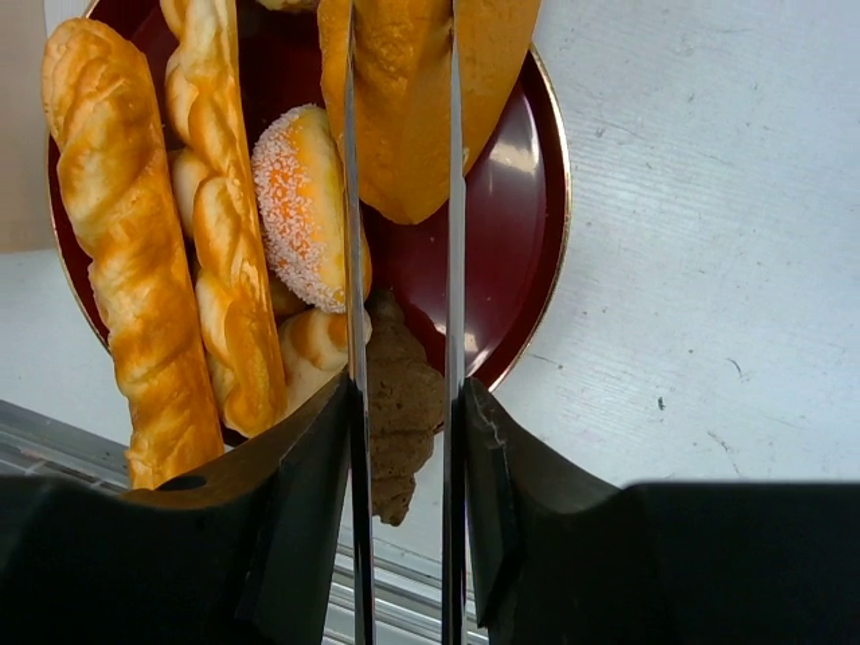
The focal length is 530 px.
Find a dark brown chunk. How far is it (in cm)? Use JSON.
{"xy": [401, 418], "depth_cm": 26.9}
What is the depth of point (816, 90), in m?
0.261
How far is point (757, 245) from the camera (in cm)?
28.1
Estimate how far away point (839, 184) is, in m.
0.268
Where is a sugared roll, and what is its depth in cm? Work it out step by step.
Position in the image: (307, 202)
Endpoints: (288, 112), (316, 308)
Apparent size = √((316 - 288)² + (308 - 112)²) = 198 px
True size ≈ 9.2 cm
Distance = focal length × true size / apparent size = 530 × 9.2 / 198 = 24.6 cm
